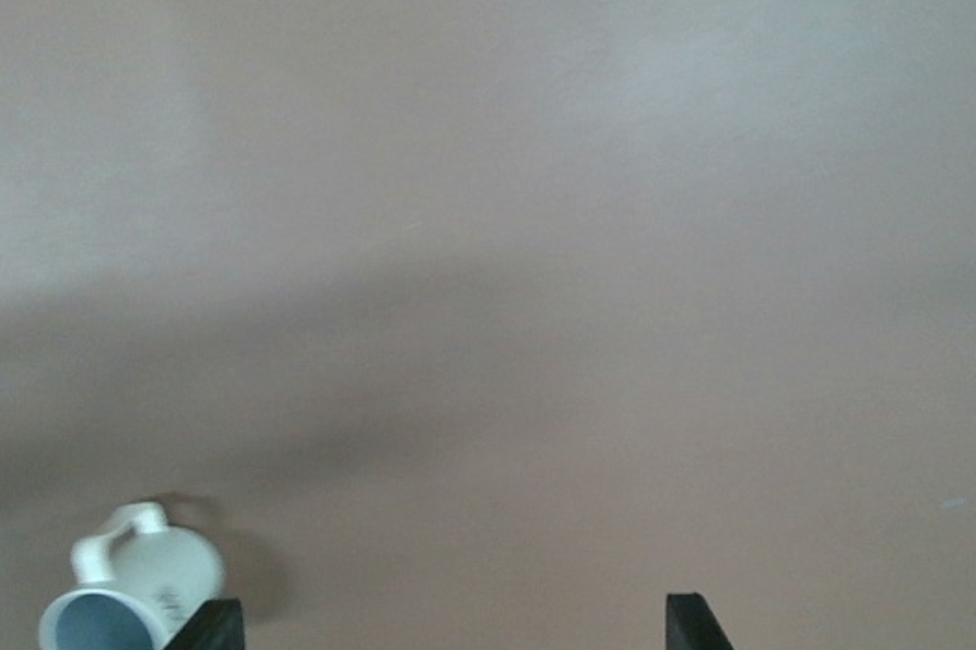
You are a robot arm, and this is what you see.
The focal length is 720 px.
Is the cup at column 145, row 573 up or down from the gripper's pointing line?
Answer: down
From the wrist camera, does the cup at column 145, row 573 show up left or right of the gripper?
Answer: left
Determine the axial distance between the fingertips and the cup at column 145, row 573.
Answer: ~316 mm
